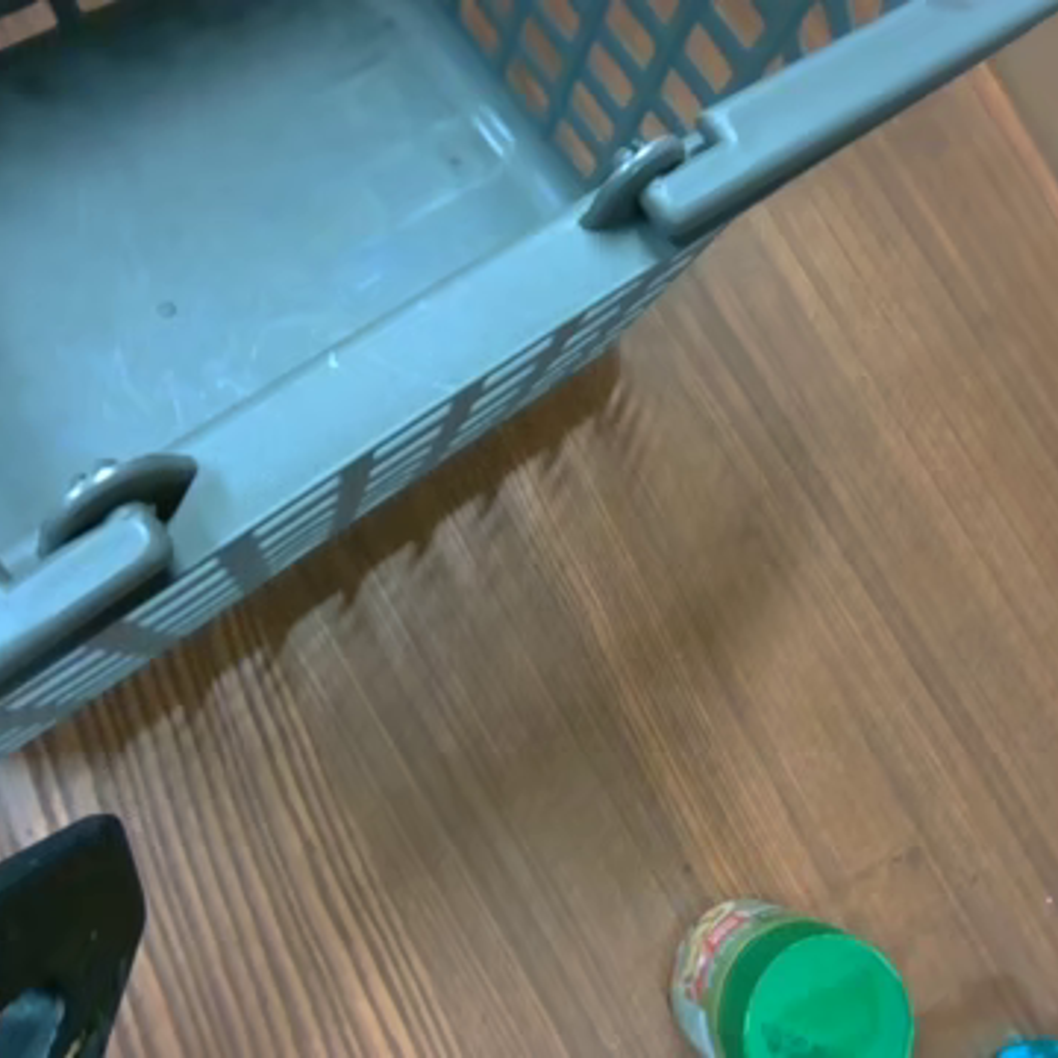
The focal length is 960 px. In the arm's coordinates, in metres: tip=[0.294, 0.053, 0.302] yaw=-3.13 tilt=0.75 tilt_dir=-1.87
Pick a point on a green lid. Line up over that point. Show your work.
Green lid: pixel (827, 1012)
Going straight down, the gripper lands at: (407, 793)
Error right in the image: about 0.143 m
Error up in the image: about -0.073 m
Image right, in the arm's axes = (cos(yaw), sin(yaw)) = (cos(-3.13), sin(-3.13)) = (-1.000, -0.012)
Image up, in the arm's axes = (-sin(yaw), cos(yaw)) = (0.012, -1.000)
Move = error right * image right + error up * image up = 0.143 * (-1.000, -0.012) + (-0.073) * (0.012, -1.000) = (-0.144, 0.071) m
New position = tip + move = (0.294, 0.053) + (-0.144, 0.071) = (0.150, 0.124) m
Distance to move = sqrt((-0.144)^2 + 0.071^2) = 0.161 m
Lined up already (within 0.02 m)? 0.161 >= 0.02, so no
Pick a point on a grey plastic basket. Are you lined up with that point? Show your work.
Grey plastic basket: pixel (218, 245)
Going straight down, the gripper lands at: (407, 793)
Error right in the image: about -0.091 m
Error up in the image: about 0.218 m
Image right, in the arm's axes = (cos(yaw), sin(yaw)) = (cos(-3.13), sin(-3.13)) = (-1.000, -0.012)
Image up, in the arm's axes = (-sin(yaw), cos(yaw)) = (0.012, -1.000)
Move = error right * image right + error up * image up = -0.091 * (-1.000, -0.012) + 0.218 * (0.012, -1.000) = (0.094, -0.217) m
New position = tip + move = (0.294, 0.053) + (0.094, -0.217) = (0.388, -0.164) m
Distance to move = sqrt(0.094^2 + (-0.217)^2) = 0.236 m
Lined up (within 0.02 m)? 0.236 >= 0.02, so no
